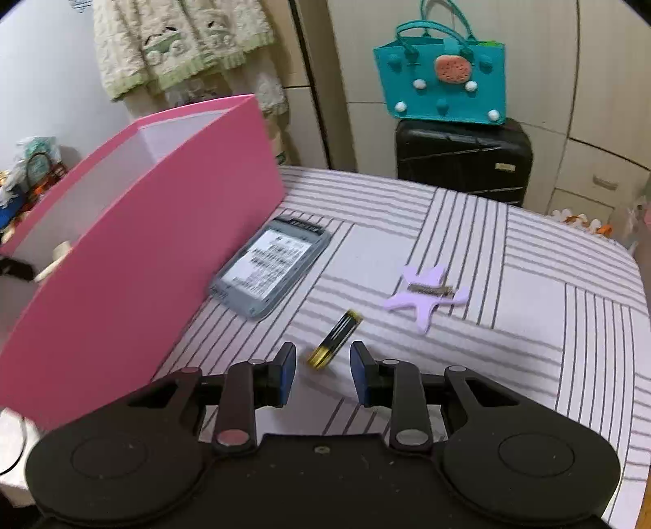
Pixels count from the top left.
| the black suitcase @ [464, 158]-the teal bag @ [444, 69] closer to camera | The teal bag. |
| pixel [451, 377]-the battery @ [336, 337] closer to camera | Pixel [451, 377]. |
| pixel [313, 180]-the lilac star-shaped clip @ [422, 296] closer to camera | The lilac star-shaped clip @ [422, 296]. |
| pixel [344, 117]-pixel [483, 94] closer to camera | Pixel [483, 94]. |
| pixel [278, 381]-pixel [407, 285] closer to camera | Pixel [278, 381]. |
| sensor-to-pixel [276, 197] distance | 28.4 centimetres. |
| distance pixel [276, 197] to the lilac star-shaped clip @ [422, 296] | 17.1 centimetres. |
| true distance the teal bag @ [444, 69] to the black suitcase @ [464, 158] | 22.1 centimetres. |
